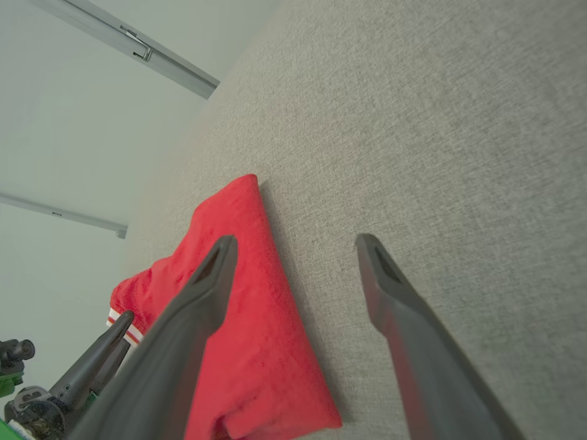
Could you estimate how far point (480, 334) is from the camera, in centimeters? Leave out the unit. Answer: 11.1
Does the garment at (243, 317) appear deeper in the image than point (121, 104)? Answer: no
From where the camera stands, is point (490, 234) or point (348, 333) closer? Answer: point (490, 234)
So how far away from us is point (468, 95) in this picture, in centimeters? Leave out the unit. Answer: 12.3
Depth estimate for point (507, 31), please. Answer in centimeters. Leave out the unit. Answer: 11.9
Camera distance of point (392, 413), in centimeters? Leave out the unit. Answer: 13.4
